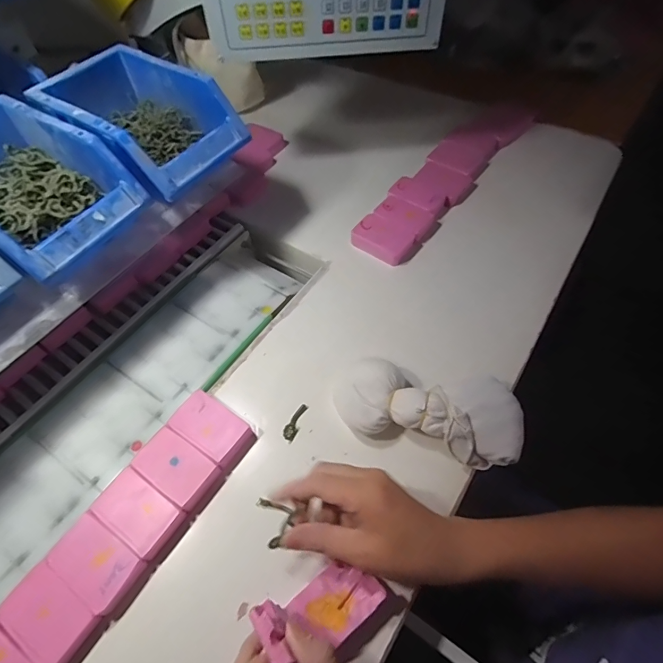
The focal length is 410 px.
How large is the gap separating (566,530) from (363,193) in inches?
17.98

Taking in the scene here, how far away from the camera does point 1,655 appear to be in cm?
29.4

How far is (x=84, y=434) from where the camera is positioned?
0.39m

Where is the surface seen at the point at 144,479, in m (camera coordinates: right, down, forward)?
(-0.164, 0.129, 0.357)

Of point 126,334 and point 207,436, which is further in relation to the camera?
point 126,334

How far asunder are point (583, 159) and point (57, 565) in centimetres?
78.7

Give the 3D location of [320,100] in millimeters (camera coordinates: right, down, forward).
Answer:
(-20, -432, 763)

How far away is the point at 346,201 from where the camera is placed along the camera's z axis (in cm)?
58.2

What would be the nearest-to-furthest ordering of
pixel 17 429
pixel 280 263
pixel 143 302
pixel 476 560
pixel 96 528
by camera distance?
pixel 476 560
pixel 96 528
pixel 17 429
pixel 143 302
pixel 280 263

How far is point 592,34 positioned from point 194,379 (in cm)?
76.0

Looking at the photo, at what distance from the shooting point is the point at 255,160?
2.004ft

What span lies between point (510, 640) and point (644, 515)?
0.16 metres

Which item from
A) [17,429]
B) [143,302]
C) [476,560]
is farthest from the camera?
[143,302]

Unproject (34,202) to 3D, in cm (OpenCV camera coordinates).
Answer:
(-27.3, -11.8, 37.5)

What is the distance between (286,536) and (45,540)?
0.678 feet

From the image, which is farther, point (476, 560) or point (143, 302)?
point (143, 302)

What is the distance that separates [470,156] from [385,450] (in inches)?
17.10

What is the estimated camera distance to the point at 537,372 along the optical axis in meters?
0.95

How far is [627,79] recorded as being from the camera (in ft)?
2.16

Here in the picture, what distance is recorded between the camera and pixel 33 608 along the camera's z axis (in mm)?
309

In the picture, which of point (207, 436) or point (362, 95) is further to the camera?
point (362, 95)

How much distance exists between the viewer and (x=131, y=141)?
361mm

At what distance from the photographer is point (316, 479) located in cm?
31.3
